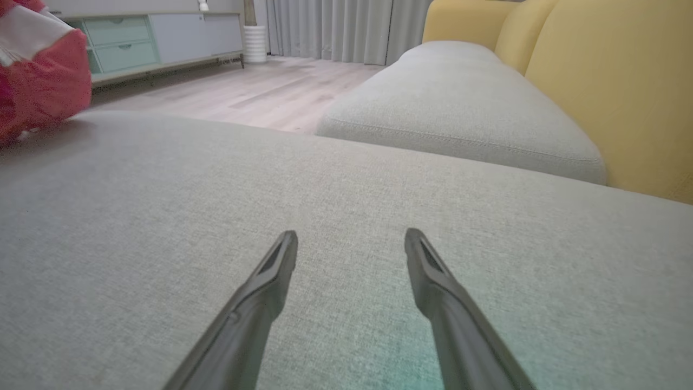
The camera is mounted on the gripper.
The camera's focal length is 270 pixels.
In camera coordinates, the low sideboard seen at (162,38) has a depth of 1929 millimetres.
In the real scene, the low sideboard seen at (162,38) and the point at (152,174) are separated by 2458 millimetres, point to point.
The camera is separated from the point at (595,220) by 203 millimetres.
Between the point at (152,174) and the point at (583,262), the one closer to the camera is the point at (583,262).
